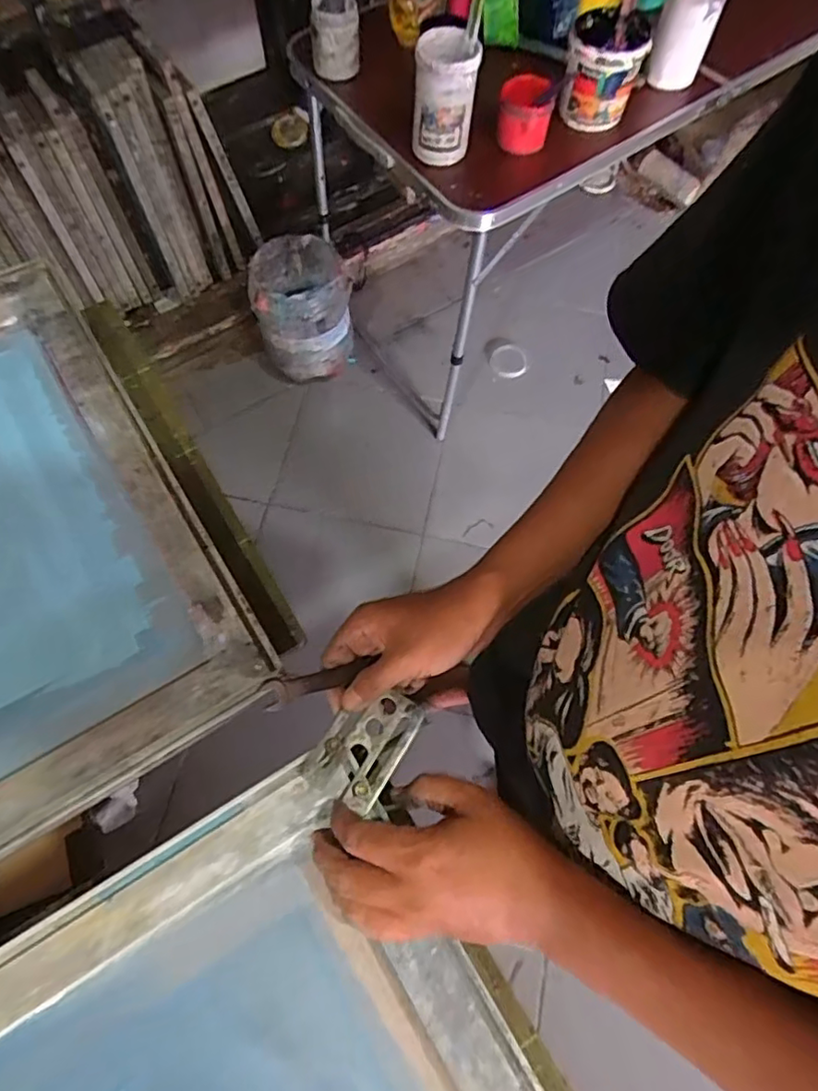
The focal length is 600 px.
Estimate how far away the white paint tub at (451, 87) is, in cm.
94.0
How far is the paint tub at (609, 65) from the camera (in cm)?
96.8
